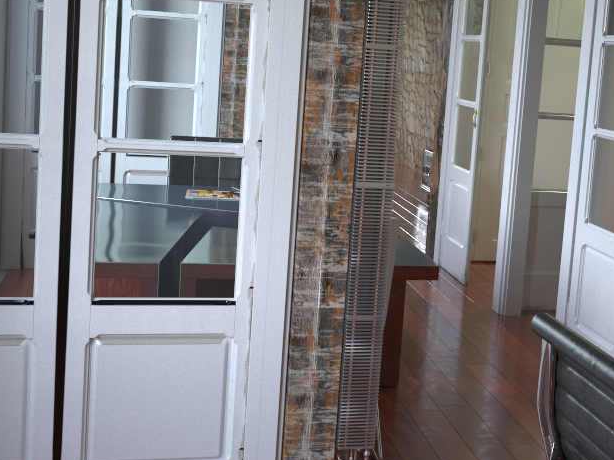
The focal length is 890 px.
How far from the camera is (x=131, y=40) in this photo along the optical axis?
241 centimetres

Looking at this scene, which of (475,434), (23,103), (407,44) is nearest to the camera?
(23,103)

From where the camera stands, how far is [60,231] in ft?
8.13

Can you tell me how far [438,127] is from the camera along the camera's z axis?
6.35 meters

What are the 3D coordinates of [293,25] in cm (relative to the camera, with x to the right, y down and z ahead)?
(-4, -57, 245)

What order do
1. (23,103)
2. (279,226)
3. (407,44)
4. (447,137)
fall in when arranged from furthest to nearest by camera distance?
(407,44), (447,137), (279,226), (23,103)

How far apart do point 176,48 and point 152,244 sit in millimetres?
555

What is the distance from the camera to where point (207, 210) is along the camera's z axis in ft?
8.36

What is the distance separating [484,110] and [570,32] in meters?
1.27

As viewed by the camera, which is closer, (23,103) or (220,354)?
(23,103)

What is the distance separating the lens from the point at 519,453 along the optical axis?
3.41 metres

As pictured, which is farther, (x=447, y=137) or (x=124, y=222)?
(x=447, y=137)

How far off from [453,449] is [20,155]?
6.38ft

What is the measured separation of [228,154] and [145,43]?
15.1 inches

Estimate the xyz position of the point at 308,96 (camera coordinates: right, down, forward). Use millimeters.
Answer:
(4, -377, 2488)

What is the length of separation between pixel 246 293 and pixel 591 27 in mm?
2379

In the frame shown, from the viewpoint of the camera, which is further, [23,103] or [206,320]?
[206,320]

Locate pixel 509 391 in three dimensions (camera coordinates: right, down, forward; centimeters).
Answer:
(91, 72, 401)

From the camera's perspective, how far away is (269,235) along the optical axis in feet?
8.42

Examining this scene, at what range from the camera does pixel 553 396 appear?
162 cm

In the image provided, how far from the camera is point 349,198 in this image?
101 inches

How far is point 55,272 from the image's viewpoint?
2501mm

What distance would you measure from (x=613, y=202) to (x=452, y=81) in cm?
230
